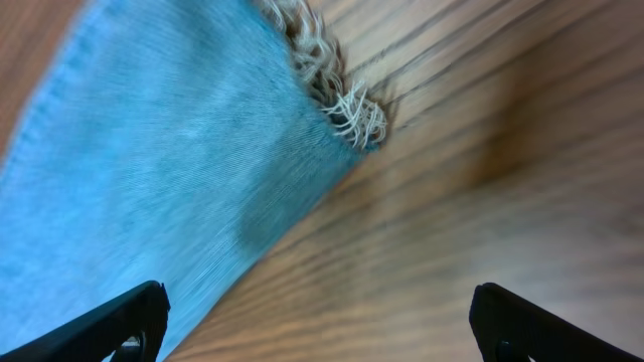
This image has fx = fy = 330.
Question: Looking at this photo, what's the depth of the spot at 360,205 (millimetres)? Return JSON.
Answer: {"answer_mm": 145}

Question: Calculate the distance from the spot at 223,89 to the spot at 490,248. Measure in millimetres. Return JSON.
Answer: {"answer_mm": 132}

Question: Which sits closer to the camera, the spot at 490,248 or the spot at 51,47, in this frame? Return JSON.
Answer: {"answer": "spot at 490,248"}

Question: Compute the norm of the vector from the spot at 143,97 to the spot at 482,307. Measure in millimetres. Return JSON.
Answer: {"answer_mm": 171}

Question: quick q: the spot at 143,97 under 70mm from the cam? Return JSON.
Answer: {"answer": false}

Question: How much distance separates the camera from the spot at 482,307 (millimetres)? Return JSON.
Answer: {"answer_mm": 90}

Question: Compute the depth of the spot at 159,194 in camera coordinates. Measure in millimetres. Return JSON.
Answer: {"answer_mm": 180}

